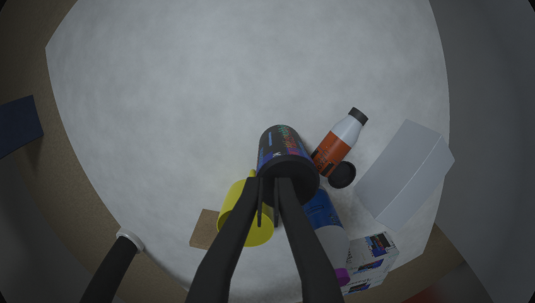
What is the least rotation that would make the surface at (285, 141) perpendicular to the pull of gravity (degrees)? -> 90 deg.
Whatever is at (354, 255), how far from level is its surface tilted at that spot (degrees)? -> 90 deg.
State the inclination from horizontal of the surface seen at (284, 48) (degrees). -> 0 deg.
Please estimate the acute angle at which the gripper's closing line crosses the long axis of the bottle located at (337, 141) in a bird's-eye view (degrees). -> 57 deg.
